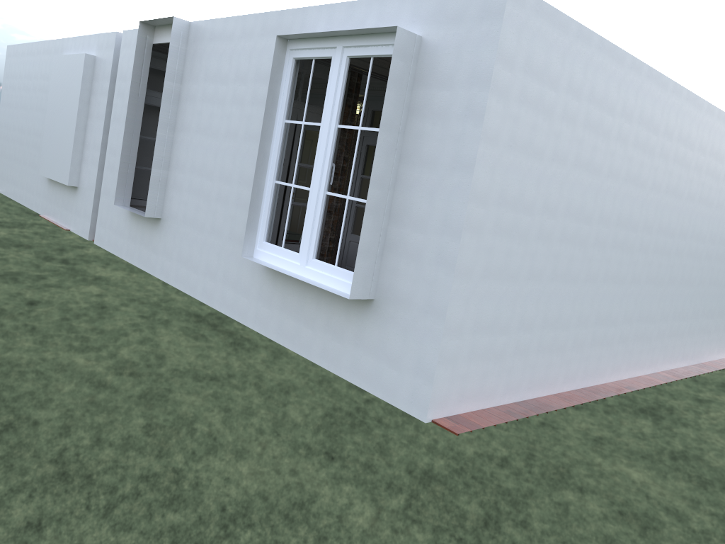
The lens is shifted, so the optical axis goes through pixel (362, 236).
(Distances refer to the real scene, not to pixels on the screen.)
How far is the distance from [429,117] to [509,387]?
2230mm

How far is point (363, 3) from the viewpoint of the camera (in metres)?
5.10

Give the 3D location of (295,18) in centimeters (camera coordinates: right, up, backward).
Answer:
(-61, 201, -576)

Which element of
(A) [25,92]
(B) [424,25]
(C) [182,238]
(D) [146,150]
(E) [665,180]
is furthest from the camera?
(A) [25,92]

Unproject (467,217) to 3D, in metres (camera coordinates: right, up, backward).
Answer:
(0.71, 0.13, -4.23)

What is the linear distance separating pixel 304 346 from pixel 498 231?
196 cm

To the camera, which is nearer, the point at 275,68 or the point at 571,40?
the point at 571,40

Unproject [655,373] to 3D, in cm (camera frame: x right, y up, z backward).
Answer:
(327, -153, -701)

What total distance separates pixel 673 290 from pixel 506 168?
12.1 ft

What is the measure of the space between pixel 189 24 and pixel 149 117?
233cm

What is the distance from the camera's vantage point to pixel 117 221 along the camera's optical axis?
8415 mm

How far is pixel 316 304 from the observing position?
5287 millimetres

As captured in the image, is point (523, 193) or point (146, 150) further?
point (146, 150)

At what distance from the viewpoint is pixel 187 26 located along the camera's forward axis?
725 cm

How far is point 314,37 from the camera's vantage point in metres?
5.30

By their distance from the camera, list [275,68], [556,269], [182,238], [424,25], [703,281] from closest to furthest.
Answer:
[424,25], [556,269], [275,68], [182,238], [703,281]

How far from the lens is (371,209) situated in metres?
4.59

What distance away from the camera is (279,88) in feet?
18.4

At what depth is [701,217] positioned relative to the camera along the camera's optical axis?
7111 millimetres

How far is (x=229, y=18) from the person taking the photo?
21.7 feet

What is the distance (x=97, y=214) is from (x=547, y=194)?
684 centimetres

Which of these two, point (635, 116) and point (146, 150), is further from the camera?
point (146, 150)

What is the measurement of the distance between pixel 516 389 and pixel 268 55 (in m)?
3.81
